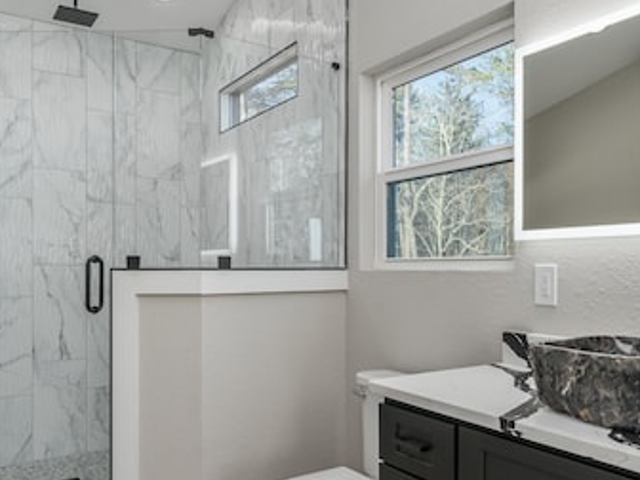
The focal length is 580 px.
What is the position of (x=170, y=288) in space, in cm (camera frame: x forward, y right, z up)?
(223, -55, -19)

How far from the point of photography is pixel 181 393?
2.23 meters

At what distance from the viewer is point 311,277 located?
2494mm

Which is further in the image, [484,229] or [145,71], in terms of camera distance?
[145,71]

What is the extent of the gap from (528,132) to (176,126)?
1.69m

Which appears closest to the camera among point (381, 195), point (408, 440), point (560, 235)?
point (408, 440)

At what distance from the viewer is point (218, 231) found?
2504mm

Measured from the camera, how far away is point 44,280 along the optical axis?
3.03 m

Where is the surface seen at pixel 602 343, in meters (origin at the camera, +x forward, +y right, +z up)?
(1.28, 0.66, -0.24)

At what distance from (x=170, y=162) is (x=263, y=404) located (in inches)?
47.2

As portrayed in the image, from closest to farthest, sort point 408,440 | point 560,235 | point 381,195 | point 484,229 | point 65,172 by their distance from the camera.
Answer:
point 408,440 → point 560,235 → point 484,229 → point 381,195 → point 65,172

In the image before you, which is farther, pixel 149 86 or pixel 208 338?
pixel 149 86

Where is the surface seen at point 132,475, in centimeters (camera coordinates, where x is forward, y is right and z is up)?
(222, -69, -88)

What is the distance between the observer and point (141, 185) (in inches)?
111

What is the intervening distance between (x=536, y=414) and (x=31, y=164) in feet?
8.94

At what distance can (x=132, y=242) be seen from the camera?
2715 mm

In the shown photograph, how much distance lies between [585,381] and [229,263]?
1618mm

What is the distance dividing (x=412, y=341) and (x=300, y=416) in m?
0.64

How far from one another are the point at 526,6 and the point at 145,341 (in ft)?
5.71

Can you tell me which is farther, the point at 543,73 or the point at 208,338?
the point at 208,338

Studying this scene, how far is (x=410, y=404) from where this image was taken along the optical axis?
4.29ft

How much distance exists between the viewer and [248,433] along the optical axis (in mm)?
2318

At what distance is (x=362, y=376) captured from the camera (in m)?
2.06
